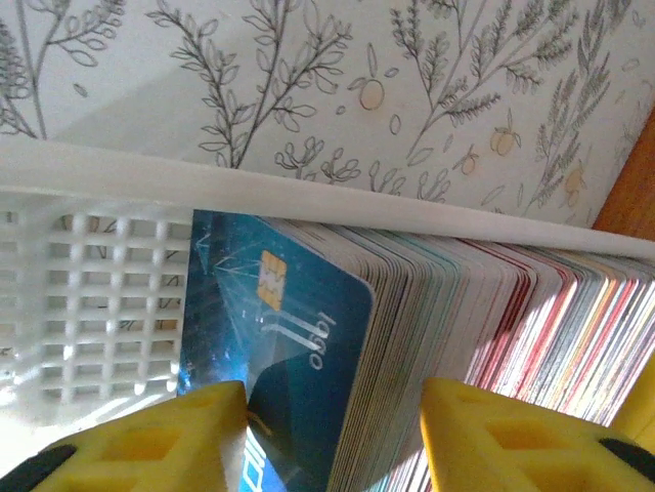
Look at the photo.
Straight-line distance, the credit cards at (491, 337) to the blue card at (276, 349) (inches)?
2.3 in
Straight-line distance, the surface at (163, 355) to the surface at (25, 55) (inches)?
3.3 in
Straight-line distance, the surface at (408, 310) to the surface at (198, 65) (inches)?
3.0 in
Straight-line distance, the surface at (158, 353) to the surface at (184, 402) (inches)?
1.9 in
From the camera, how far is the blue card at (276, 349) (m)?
0.084 m
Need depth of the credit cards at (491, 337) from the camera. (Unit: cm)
10.5 cm
